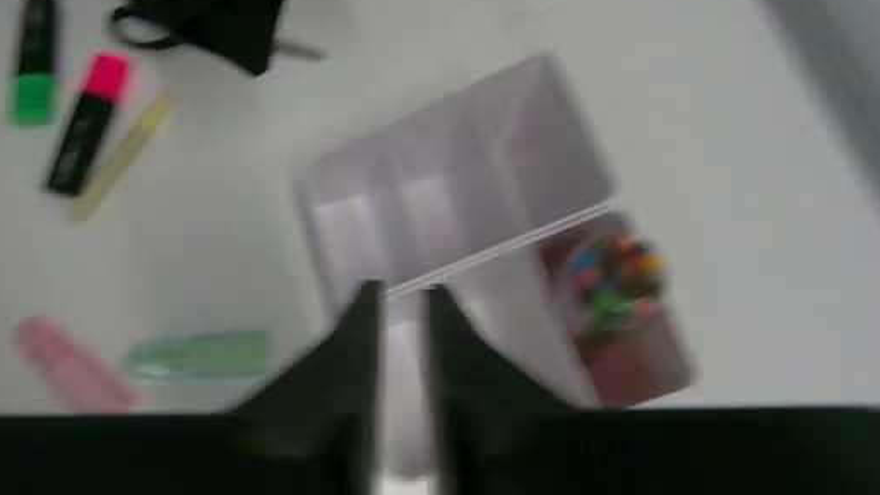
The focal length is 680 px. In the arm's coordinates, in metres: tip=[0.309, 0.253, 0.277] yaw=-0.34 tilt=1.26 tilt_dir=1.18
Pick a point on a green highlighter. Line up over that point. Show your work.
Green highlighter: at (237, 355)
Spot straight below the gripper: (343, 421)
Gap right in the picture ≈ -0.066 m
Gap up in the picture ≈ 0.038 m
Picture right, in the arm's axes = (cos(yaw), sin(yaw)) = (cos(-0.34), sin(-0.34)) = (0.943, -0.333)
Picture up, in the arm's axes = (-sin(yaw), cos(yaw)) = (0.333, 0.943)
Move = gap right * picture right + gap up * picture up = -0.066 * (0.943, -0.333) + 0.038 * (0.333, 0.943) = (-0.050, 0.058) m
Goal = tip + move = (0.309, 0.253) + (-0.050, 0.058) = (0.259, 0.311) m
Distance to move = sqrt((-0.050)^2 + 0.058^2) = 0.077 m
Lined up already (within 0.02 m)? 0.077 >= 0.02, so no
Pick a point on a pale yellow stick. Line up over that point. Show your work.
Pale yellow stick: at (112, 172)
Spot straight below the gripper: (343, 421)
Gap right in the picture ≈ -0.160 m
Gap up in the picture ≈ 0.159 m
Picture right, in the arm's axes = (cos(yaw), sin(yaw)) = (cos(-0.34), sin(-0.34)) = (0.943, -0.333)
Picture up, in the arm's axes = (-sin(yaw), cos(yaw)) = (0.333, 0.943)
Move = gap right * picture right + gap up * picture up = -0.160 * (0.943, -0.333) + 0.159 * (0.333, 0.943) = (-0.098, 0.203) m
Goal = tip + move = (0.309, 0.253) + (-0.098, 0.203) = (0.211, 0.456) m
Distance to move = sqrt((-0.098)^2 + 0.203^2) = 0.225 m
Lined up already (within 0.02 m)? 0.225 >= 0.02, so no
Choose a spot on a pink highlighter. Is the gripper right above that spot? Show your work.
Pink highlighter: at (88, 389)
Spot straight below the gripper: (343, 421)
Gap right in the picture ≈ -0.151 m
Gap up in the picture ≈ 0.017 m
Picture right, in the arm's axes = (cos(yaw), sin(yaw)) = (cos(-0.34), sin(-0.34)) = (0.943, -0.333)
Picture up, in the arm's axes = (-sin(yaw), cos(yaw)) = (0.333, 0.943)
Move = gap right * picture right + gap up * picture up = -0.151 * (0.943, -0.333) + 0.017 * (0.333, 0.943) = (-0.137, 0.066) m
Goal = tip + move = (0.309, 0.253) + (-0.137, 0.066) = (0.172, 0.319) m
Distance to move = sqrt((-0.137)^2 + 0.066^2) = 0.152 m
Lined up (within 0.02 m)? 0.152 >= 0.02, so no
